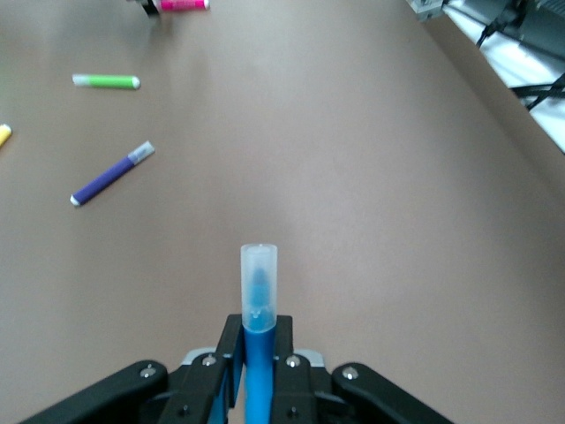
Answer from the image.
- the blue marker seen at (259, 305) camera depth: 0.14 m
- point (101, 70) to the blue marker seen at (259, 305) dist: 0.63 m
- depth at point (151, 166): 0.48 m
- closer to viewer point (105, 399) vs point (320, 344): Point (105, 399)
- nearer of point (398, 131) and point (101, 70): Point (398, 131)
